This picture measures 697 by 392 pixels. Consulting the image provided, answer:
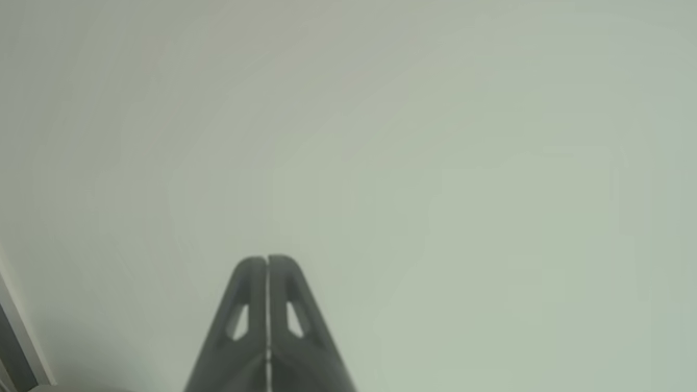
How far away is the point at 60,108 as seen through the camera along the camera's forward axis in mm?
547

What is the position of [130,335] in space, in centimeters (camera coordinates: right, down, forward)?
(-33.1, 21.4, 73.9)

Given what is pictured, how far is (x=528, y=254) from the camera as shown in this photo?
67.9 centimetres

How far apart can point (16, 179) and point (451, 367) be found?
26.05 inches

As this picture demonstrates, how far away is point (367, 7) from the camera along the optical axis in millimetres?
511

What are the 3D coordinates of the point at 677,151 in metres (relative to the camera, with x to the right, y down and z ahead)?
(0.360, -0.049, 0.610)

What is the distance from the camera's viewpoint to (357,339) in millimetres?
749

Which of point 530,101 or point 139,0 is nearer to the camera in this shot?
point 139,0

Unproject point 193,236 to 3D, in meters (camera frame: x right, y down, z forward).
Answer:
(-0.202, 0.053, 0.646)

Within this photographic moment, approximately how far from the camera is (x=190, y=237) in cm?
64.7

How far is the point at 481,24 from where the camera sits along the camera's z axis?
0.53m

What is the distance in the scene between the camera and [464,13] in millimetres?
520

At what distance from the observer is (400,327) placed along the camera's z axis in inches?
29.15

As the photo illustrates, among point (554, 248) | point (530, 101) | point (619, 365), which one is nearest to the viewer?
point (530, 101)

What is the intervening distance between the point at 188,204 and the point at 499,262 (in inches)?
15.89

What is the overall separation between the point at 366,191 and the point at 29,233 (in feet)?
1.49

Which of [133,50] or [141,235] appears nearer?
[133,50]

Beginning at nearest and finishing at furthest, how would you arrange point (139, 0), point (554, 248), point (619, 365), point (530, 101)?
1. point (139, 0)
2. point (530, 101)
3. point (554, 248)
4. point (619, 365)

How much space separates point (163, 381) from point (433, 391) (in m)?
0.43

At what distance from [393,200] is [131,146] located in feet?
1.05

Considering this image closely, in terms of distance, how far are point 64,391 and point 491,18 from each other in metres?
0.68

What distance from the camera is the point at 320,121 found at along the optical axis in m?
0.57

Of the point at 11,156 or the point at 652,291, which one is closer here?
the point at 11,156
